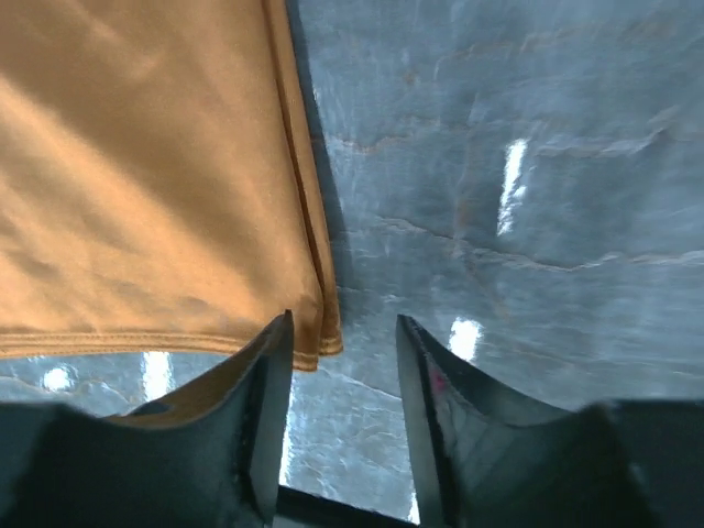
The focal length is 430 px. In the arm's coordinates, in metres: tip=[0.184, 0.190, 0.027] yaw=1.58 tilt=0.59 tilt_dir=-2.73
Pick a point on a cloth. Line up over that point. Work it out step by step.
Cloth: pixel (162, 220)
Going straight down, the gripper lands at: (358, 301)
Offset right in the image: about -0.081 m
Offset up in the image: about 0.030 m
Image right, in the arm's axes = (cos(yaw), sin(yaw)) = (cos(1.58), sin(1.58)) = (-0.009, 1.000)
Image up, in the arm's axes = (-sin(yaw), cos(yaw)) = (-1.000, -0.009)
Move = offset right * image right + offset up * image up = -0.081 * (-0.009, 1.000) + 0.030 * (-1.000, -0.009) = (-0.029, -0.081) m
New position = tip + move = (0.184, 0.190) + (-0.029, -0.081) = (0.155, 0.109) m
Distance to move = sqrt((-0.029)^2 + (-0.081)^2) = 0.086 m
Lined up before the move (within 0.02 m)? 0.086 >= 0.02, so no
